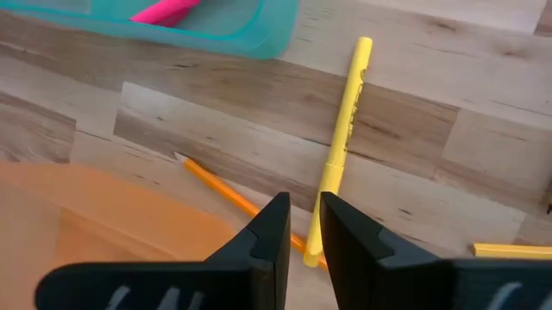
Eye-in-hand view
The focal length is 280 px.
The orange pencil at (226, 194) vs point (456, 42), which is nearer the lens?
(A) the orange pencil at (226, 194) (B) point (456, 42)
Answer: (B) point (456, 42)
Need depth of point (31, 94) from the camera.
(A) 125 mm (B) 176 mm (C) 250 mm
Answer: (C) 250 mm
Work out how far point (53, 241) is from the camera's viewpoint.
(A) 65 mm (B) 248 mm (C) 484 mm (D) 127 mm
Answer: (B) 248 mm
